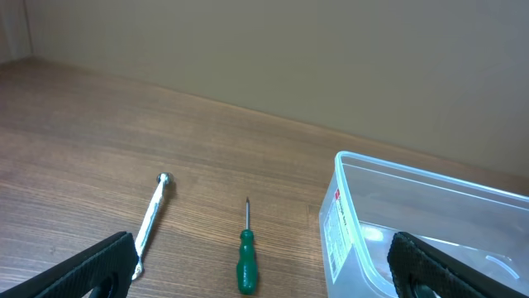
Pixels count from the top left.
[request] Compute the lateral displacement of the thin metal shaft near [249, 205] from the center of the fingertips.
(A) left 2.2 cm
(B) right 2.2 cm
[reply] A
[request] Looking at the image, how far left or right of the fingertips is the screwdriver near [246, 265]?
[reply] Left 1.8 cm
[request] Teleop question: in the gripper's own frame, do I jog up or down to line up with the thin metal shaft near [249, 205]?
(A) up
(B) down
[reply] B
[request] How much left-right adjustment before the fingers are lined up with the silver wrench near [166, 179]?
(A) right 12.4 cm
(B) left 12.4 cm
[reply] B
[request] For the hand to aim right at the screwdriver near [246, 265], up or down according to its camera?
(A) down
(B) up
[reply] A
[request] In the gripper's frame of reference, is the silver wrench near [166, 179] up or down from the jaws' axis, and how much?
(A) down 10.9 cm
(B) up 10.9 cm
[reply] A
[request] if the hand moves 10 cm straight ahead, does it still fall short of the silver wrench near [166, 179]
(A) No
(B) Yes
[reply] B
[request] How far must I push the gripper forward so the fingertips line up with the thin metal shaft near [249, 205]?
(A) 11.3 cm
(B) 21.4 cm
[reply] B
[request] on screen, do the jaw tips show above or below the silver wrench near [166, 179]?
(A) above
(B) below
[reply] B
